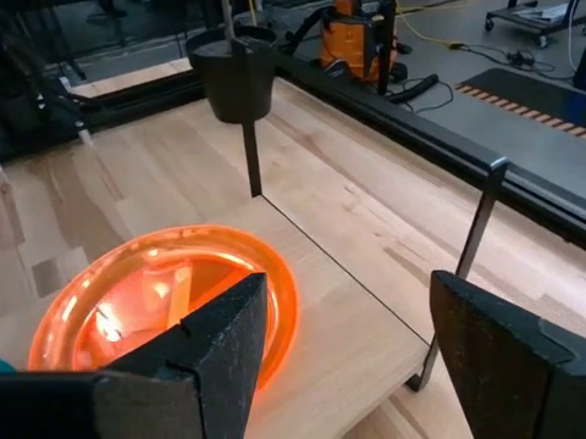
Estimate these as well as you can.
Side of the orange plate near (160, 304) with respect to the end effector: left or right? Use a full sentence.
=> The orange plate near (160, 304) lies to the gripper's left.
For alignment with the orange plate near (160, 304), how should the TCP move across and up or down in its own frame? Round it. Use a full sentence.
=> The sideways and vertical offset from the gripper's axis to the orange plate near (160, 304) is 5 in to the left and 4 in down.
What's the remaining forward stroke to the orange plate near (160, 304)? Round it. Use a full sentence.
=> The approach depth from the fingertips to the orange plate near (160, 304) is about 5 in.
